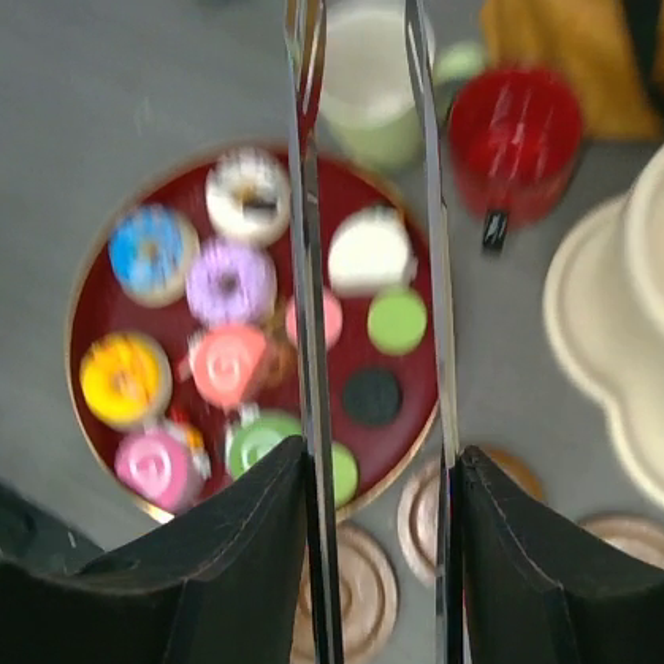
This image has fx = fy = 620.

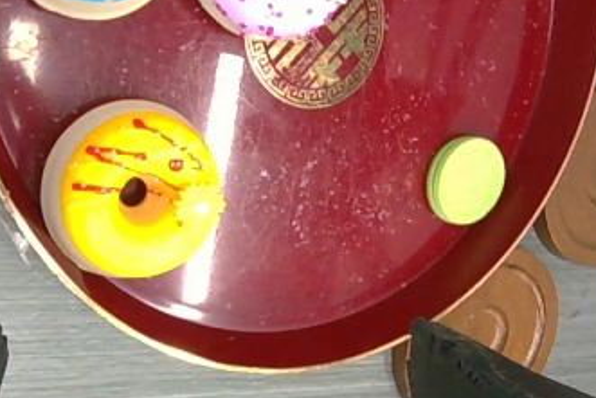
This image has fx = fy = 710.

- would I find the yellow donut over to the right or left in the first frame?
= left
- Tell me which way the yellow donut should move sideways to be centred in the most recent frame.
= right
